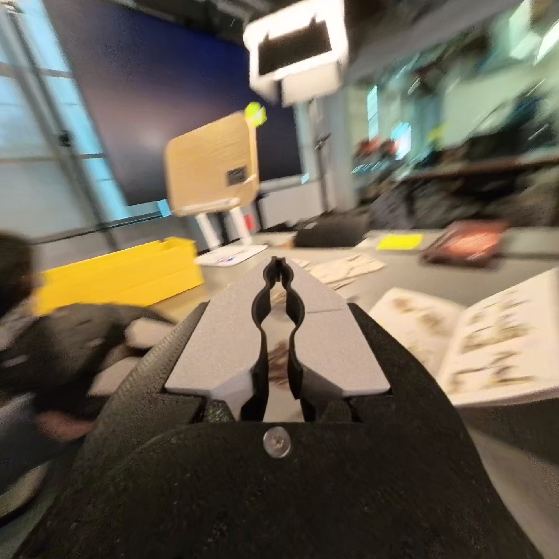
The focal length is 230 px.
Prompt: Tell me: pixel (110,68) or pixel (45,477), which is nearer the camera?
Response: pixel (45,477)

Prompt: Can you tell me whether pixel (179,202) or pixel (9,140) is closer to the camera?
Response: pixel (179,202)

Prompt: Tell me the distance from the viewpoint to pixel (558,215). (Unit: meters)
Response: 1.77 m

